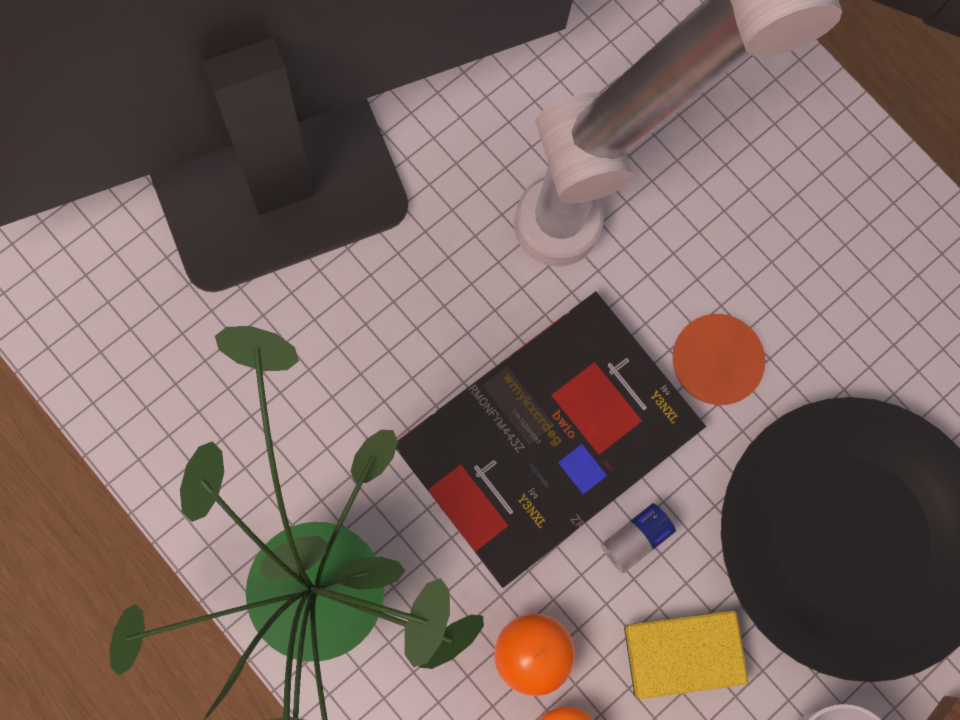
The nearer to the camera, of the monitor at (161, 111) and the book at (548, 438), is the monitor.
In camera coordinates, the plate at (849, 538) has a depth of 111.2 centimeters.
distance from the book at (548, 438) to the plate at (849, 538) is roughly 29.2 centimeters
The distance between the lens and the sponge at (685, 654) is 106.1 centimeters.
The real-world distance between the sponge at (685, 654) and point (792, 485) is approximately 18.9 centimeters.
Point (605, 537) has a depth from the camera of 110.4 centimeters.
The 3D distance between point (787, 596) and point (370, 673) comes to 38.1 centimeters.
